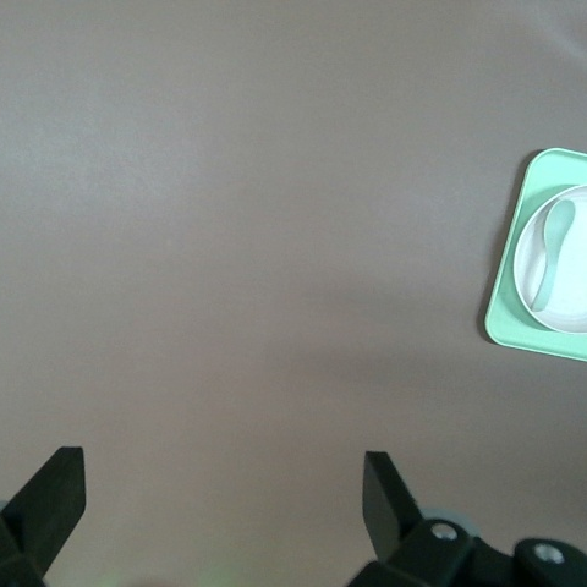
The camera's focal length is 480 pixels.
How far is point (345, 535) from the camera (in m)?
0.69
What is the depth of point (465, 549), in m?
0.10
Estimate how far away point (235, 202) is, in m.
0.61
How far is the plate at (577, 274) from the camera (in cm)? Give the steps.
True span ~ 19.8 cm
Endpoints: (577, 186), (577, 333)
Span in pixels = 333 - 186 = 147 px
Distance from the camera = focal length * true span / span in pixels = 480 * 19.8 / 147 = 64.7 cm
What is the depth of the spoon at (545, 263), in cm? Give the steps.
True span ~ 15.1 cm
Endpoints: (532, 309), (565, 199)
Span in pixels = sqrt((565 - 532)**2 + (309 - 199)**2) = 115 px
Distance from the camera = focal length * true span / span in pixels = 480 * 15.1 / 115 = 63.0 cm
